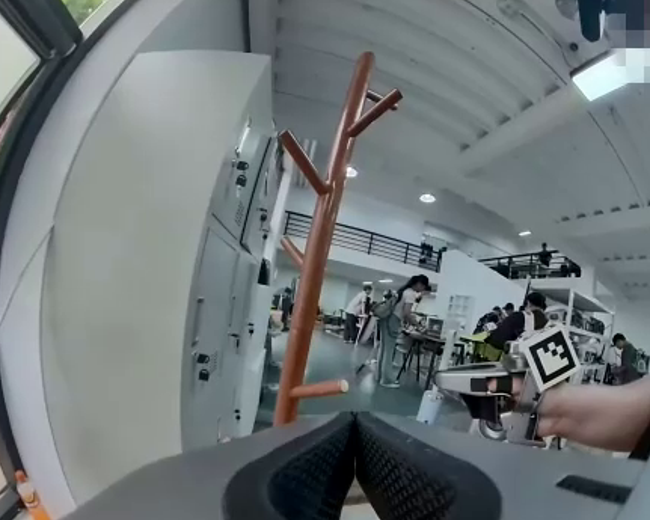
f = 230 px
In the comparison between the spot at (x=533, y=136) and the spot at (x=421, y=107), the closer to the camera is the spot at (x=533, y=136).
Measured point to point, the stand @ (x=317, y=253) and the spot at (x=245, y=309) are 81 cm apart.
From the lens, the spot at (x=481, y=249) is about 458 cm away.
